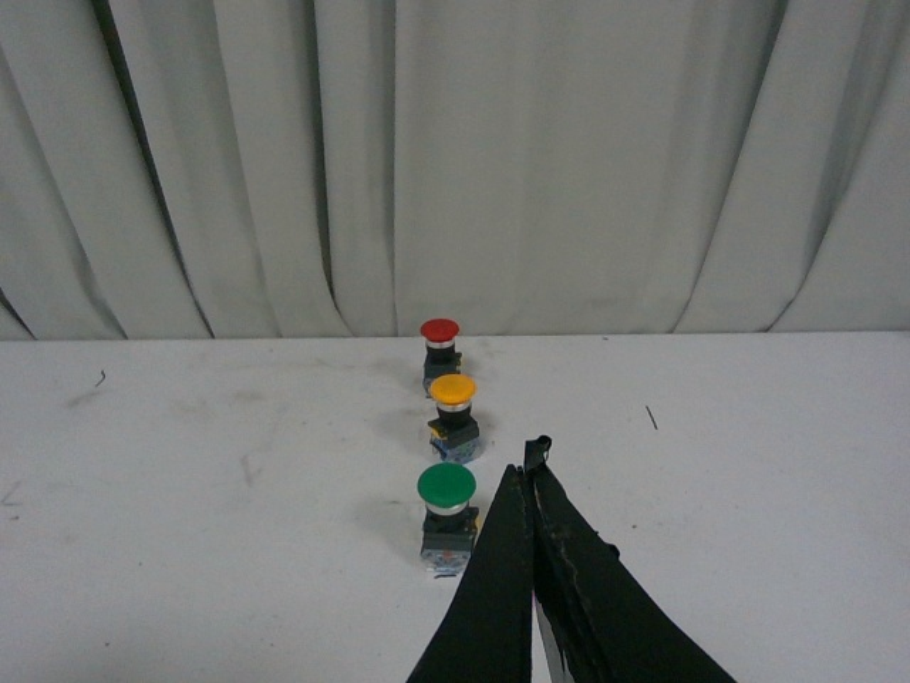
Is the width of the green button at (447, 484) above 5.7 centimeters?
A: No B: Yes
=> A
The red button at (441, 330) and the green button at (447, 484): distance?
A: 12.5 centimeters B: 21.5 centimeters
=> B
